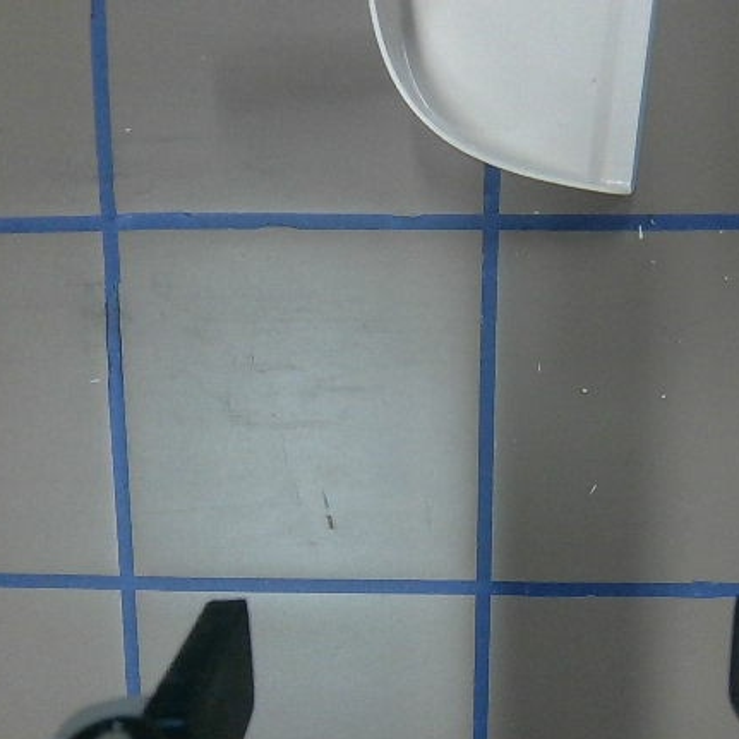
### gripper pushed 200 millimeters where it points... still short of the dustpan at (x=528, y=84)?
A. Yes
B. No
A

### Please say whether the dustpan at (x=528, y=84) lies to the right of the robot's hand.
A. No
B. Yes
B

